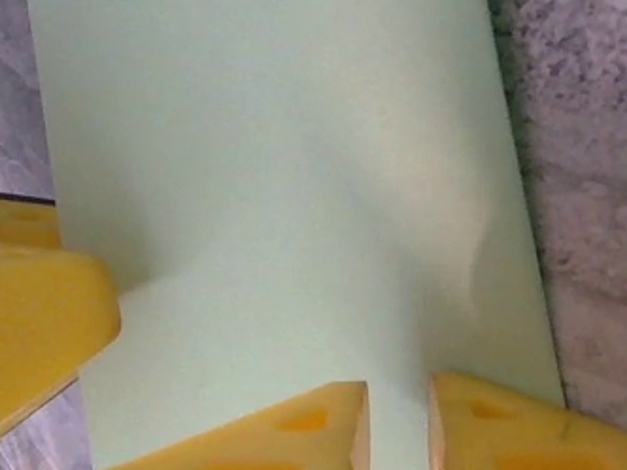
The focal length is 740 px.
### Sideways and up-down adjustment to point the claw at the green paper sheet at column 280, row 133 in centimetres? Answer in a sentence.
Aligning the claw with the green paper sheet in the gripper frame takes 1.6 centimetres to the left and 2.9 centimetres up.

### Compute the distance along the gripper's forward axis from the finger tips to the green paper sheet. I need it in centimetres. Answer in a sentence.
The forward offset of the green paper sheet from the gripper's fingertips along the approach axis is 2.3 centimetres.

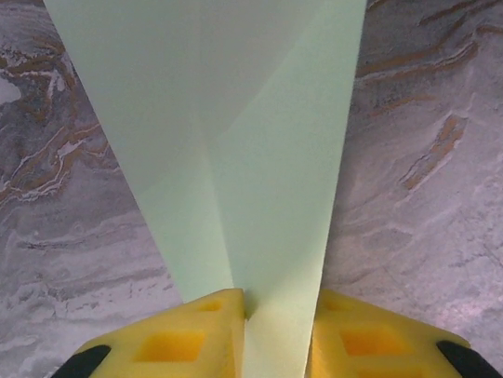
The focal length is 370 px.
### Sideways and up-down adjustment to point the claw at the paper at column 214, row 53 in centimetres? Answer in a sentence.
Aligning the claw with the paper in the gripper frame takes 1.7 centimetres to the left and 5.6 centimetres up.

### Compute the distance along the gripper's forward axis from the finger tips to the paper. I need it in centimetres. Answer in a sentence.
The forward offset of the paper from the gripper's fingertips along the approach axis is 4.6 centimetres.

